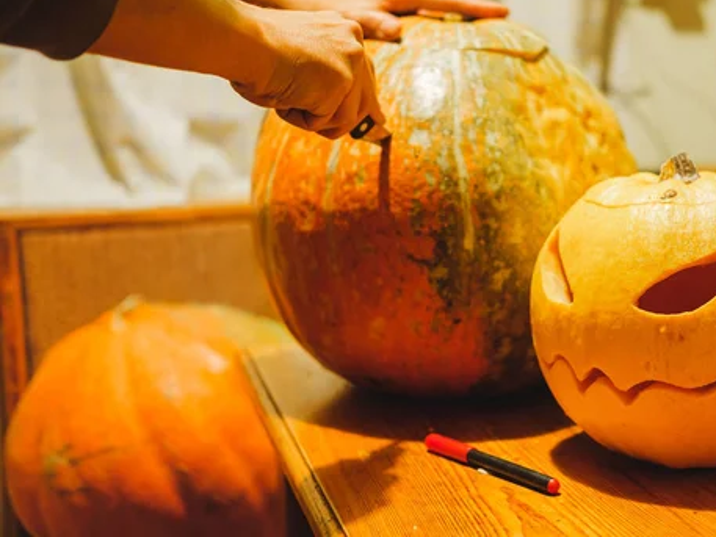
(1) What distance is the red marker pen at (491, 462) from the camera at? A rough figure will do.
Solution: 1.11 m
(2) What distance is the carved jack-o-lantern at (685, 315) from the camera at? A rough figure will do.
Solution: 1.02 m
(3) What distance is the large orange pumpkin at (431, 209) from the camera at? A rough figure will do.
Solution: 1.20 m
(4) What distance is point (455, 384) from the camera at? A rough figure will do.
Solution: 1.25 m
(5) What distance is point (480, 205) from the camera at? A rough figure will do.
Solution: 1.20 m
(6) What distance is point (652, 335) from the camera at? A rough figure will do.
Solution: 1.03 m
